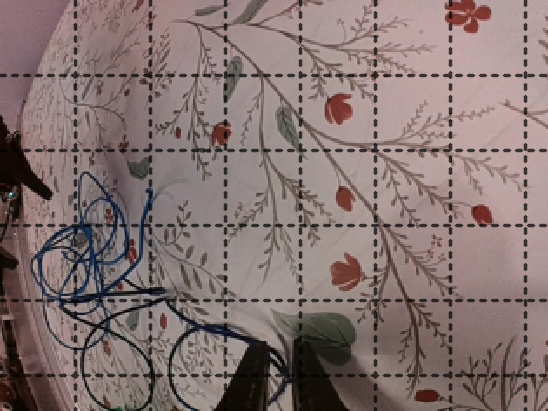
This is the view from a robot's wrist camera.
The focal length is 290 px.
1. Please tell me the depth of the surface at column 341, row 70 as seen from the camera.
3.8 in.
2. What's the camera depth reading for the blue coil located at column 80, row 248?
8.0 in.
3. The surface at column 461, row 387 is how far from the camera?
2.7 in.
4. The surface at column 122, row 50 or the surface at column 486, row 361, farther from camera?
The surface at column 122, row 50.
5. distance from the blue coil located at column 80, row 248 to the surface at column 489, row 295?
10.4 in.
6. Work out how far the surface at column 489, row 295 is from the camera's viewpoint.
2.6 in.
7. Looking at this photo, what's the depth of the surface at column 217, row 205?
4.8 in.
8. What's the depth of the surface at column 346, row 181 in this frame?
3.7 in.
